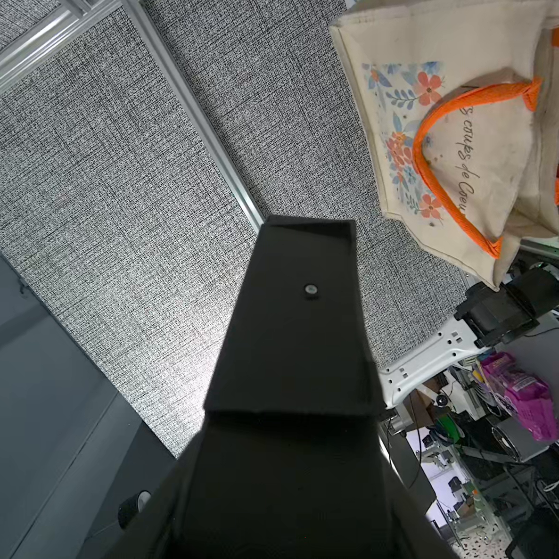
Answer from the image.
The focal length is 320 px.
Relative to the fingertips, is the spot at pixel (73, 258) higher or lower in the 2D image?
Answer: higher
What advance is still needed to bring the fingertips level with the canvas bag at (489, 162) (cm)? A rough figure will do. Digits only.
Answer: 34
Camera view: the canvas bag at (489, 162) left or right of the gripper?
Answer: right
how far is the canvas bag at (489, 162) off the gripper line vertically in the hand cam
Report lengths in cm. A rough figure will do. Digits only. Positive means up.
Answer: +3
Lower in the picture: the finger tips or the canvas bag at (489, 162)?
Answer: the finger tips
